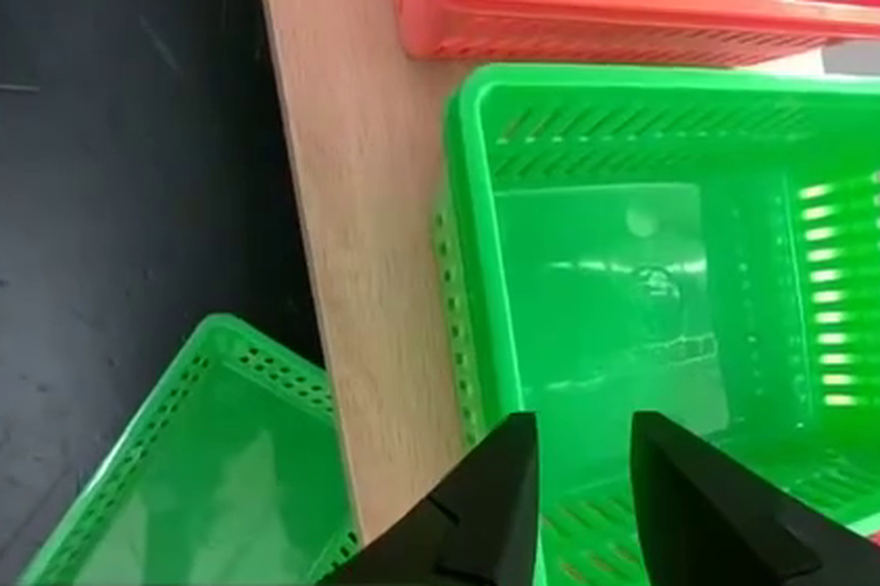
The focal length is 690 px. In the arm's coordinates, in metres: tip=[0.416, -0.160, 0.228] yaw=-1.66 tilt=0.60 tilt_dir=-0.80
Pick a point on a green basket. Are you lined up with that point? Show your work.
Green basket: at (760, 340)
Going straight down, the gripper lands at: (361, 411)
Error right in the picture ~ 0.111 m
Error up in the picture ~ 0.027 m
Picture right, in the arm's axes = (cos(yaw), sin(yaw)) = (cos(-1.66), sin(-1.66)) = (-0.089, -0.996)
Picture up, in the arm's axes = (-sin(yaw), cos(yaw)) = (0.996, -0.089)
Move = error right * picture right + error up * picture up = 0.111 * (-0.089, -0.996) + 0.027 * (0.996, -0.089) = (0.017, -0.113) m
New position = tip + move = (0.416, -0.160) + (0.017, -0.113) = (0.433, -0.273) m
Distance to move = sqrt(0.017**2 + (-0.113)**2) = 0.114 m
Lined up (within 0.02 m)? 0.114 >= 0.02, so no
